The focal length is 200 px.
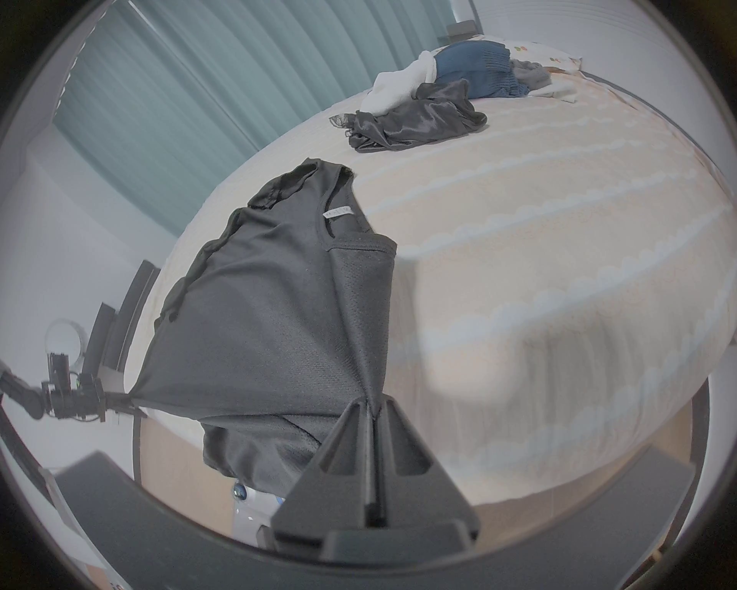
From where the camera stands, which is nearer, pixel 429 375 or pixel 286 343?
pixel 429 375

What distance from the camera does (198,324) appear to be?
21.7 cm

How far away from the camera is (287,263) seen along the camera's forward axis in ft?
0.640

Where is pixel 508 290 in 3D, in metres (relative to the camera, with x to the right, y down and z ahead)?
(0.092, -0.003, 0.114)

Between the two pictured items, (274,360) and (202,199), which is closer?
(274,360)

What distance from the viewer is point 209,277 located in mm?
262

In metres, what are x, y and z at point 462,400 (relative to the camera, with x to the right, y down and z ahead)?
(0.054, 0.059, 0.099)

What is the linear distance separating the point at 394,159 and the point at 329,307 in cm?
23.0

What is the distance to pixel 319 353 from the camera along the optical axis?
134 mm

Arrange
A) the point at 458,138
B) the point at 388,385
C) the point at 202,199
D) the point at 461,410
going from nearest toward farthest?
the point at 461,410 < the point at 388,385 < the point at 458,138 < the point at 202,199

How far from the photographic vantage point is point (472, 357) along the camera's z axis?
0.107 metres

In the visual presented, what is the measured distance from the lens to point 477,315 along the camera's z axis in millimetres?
116

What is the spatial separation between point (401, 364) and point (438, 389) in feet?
0.091

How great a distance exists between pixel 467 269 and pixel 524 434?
0.110 metres

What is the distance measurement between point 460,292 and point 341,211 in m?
0.148

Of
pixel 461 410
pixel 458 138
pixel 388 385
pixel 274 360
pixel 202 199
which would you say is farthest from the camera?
pixel 202 199

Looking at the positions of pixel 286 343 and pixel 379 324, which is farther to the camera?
pixel 286 343

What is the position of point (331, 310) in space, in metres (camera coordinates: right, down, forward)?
(-0.027, 0.011, 0.147)

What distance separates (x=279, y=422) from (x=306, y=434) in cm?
2.5

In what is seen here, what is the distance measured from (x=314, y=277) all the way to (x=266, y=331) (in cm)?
6.4

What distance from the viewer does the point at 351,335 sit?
0.114m

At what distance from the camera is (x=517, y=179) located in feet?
0.487

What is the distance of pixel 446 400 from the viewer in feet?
0.334
